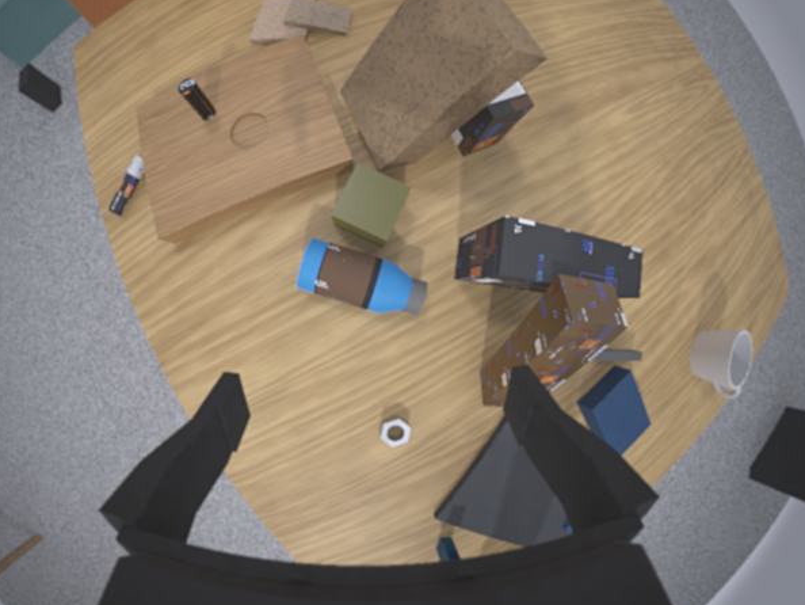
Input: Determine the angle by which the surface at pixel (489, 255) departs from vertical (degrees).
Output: 0°.
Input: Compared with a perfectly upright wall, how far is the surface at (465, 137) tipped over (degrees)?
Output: 0°.
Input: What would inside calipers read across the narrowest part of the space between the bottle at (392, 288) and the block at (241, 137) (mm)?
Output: 52 mm.
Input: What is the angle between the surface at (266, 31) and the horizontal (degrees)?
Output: 2°.
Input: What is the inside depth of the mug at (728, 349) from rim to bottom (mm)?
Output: 72 mm.
